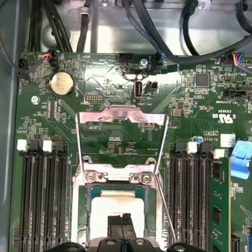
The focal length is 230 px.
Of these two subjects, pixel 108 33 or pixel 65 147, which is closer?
pixel 65 147

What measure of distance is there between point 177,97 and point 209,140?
46 mm

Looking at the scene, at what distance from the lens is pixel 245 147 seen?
19.7 centimetres

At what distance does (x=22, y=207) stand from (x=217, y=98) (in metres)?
0.191

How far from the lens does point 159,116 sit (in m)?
0.155

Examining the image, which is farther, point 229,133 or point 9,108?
point 229,133

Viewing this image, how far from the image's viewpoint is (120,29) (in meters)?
0.223

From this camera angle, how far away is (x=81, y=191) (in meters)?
0.189

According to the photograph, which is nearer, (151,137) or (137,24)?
(137,24)

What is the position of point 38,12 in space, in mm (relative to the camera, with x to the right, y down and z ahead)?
(-86, -111, 219)

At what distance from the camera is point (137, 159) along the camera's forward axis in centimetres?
19.7

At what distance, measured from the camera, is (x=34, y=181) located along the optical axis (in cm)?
18.5

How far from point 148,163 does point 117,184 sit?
0.032m

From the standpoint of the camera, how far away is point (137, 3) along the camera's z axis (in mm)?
146

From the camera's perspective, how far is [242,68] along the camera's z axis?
0.195 m

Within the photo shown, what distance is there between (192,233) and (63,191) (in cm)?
11.2

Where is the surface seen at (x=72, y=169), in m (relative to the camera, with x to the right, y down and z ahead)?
(-0.046, 0.037, 0.191)
